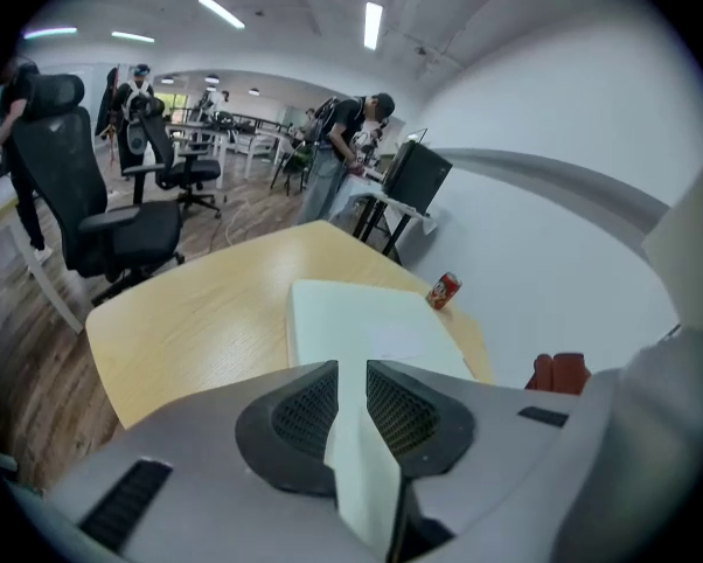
**Question:** What's the z-distance of point (398,296) from the camera, in centimeters? Format: JSON
**Answer:** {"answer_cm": 29.6}

**Question:** Which of point (256,150) or point (253,401) is the shorter distance from the camera? Format: JSON
**Answer:** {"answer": "point (253,401)"}

**Question:** Which would the camera see as farther away: point (451,242) or point (392,212)? Format: JSON
**Answer:** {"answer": "point (392,212)"}

**Question:** depth of point (452,291)
[centimeters] Format: JSON
**Answer:** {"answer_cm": 38.7}

**Question:** Distance of point (326,347) from the lens, in centimeters? Format: JSON
**Answer:** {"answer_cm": 17.6}

**Question:** Estimate the real-world distance between point (392,212) and point (256,150). [centimeters] Format: JSON
**Answer:** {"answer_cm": 414.8}

**Question:** Find the real distance, not the image one, between point (326,347) and point (452,291). [centimeters] Format: JSON
**Answer:** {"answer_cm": 34.3}

**Question:** If I drew a straight line from point (398,296) to point (253,401), how long would it be, in centimeters? Format: JSON
**Answer:** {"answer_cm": 26.4}

